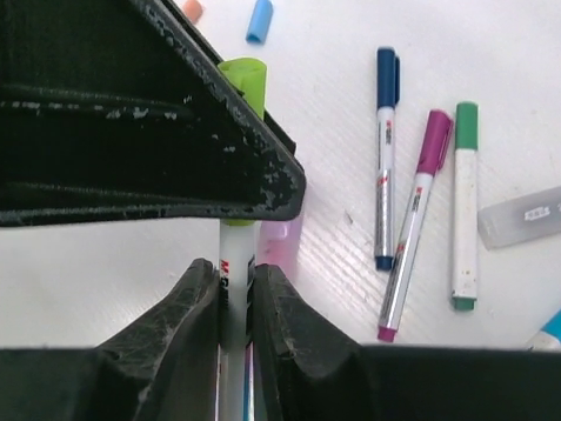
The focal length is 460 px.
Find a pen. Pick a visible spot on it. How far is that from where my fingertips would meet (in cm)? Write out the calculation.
Where the fingertips would meet: pixel (237, 275), depth ≈ 14.9 cm
Pen: pixel (387, 62), depth ≈ 28.9 cm
Ahead = object depth - fingertip depth = 28.9 - 14.9 = 14.0 cm
Right of the fingertips ≈ 9.2 cm
Down from the fingertips ≈ -11.6 cm
Straight-line distance = √(ahead² + right² + down²) = √(14.0² + 9.2² + (-11.6)²) = 20.4 cm
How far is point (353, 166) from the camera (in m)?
0.288
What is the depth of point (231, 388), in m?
0.144
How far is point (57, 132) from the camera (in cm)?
9.5
